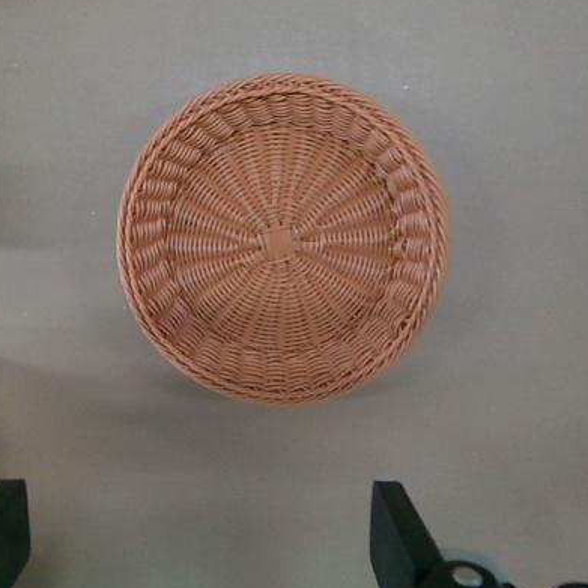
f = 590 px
Q1. What move do the gripper fingers need, in their own frame, to reach the basket at (x=281, y=235) (centimetres)? No need to be exact. Say it as you would aloud.
A1. right five centimetres, up five centimetres, forward forty centimetres

